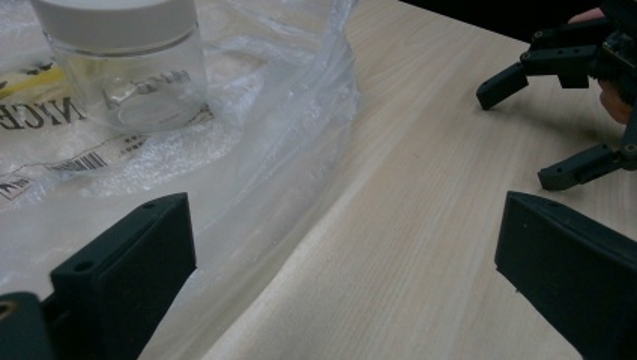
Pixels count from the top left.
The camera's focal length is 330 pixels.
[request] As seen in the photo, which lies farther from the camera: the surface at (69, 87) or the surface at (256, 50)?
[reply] surface at (256, 50)
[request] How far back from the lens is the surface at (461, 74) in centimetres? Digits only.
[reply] 33.4
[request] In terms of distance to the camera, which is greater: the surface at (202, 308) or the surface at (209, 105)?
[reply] surface at (209, 105)
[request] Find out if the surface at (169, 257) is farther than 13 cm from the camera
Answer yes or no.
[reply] No
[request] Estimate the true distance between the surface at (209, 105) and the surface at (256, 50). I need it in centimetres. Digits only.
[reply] 7.9
